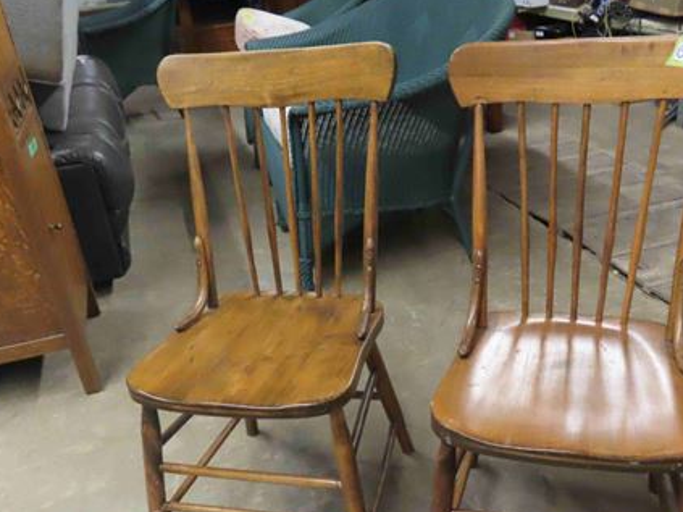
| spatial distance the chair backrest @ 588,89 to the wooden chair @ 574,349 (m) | 0.39 |
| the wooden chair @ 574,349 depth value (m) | 1.46 |
